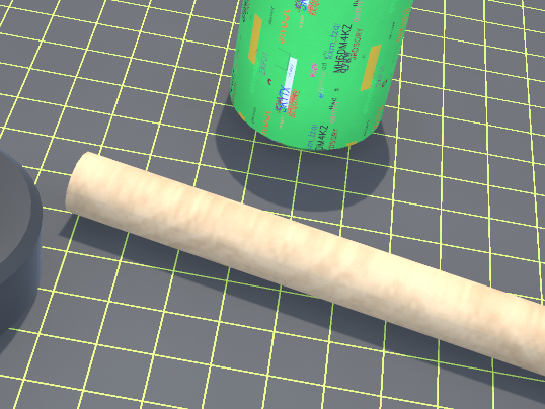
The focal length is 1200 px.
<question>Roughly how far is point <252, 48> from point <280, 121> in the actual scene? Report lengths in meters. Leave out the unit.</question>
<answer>0.03</answer>
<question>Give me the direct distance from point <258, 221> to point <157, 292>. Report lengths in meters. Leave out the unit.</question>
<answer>0.05</answer>
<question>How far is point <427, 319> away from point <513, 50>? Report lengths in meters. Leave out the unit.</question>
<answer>0.21</answer>
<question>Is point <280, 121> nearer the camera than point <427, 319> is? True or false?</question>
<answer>false</answer>
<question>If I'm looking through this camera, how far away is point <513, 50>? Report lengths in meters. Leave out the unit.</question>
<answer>0.60</answer>
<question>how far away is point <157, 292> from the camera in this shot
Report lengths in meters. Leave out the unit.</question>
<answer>0.45</answer>
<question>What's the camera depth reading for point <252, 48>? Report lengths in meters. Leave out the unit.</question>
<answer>0.50</answer>
